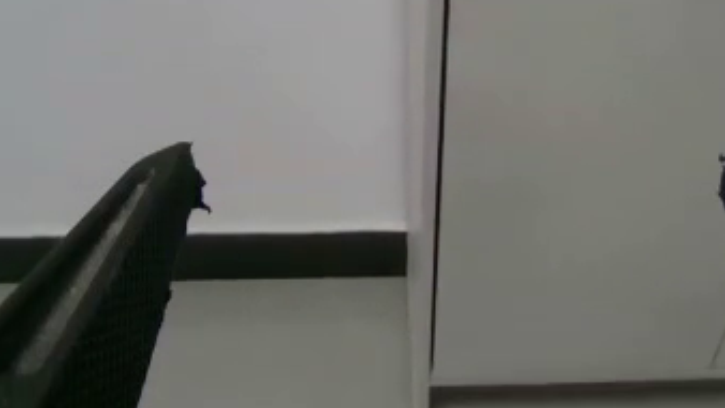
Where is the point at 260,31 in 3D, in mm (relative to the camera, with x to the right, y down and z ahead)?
(-83, -141, 575)

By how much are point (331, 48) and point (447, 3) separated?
0.264m

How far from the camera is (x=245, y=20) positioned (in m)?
0.570

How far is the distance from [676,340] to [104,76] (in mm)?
500

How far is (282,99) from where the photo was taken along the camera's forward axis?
0.612 m

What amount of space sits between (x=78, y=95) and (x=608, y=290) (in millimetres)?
459

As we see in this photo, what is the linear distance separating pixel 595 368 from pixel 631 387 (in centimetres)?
12.3

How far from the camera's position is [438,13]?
0.326 meters

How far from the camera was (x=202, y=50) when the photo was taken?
0.585m

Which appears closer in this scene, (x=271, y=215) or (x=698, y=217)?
(x=698, y=217)

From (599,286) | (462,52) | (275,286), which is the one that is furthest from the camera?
(275,286)

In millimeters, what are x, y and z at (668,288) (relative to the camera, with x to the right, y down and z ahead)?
(203, 56, 452)

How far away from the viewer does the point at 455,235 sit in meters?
0.415

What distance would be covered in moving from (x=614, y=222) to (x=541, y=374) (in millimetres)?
148

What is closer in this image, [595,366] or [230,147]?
[595,366]

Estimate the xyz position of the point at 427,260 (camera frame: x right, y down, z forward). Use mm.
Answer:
(40, 35, 429)

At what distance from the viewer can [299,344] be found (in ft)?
2.198

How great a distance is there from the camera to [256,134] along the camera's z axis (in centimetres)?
63.2

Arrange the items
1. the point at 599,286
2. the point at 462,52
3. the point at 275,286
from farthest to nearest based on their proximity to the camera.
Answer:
1. the point at 275,286
2. the point at 599,286
3. the point at 462,52

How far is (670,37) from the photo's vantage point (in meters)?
0.336

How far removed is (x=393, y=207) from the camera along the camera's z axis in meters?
0.680

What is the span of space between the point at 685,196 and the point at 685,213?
0.046 feet

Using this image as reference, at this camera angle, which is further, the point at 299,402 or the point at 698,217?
the point at 299,402
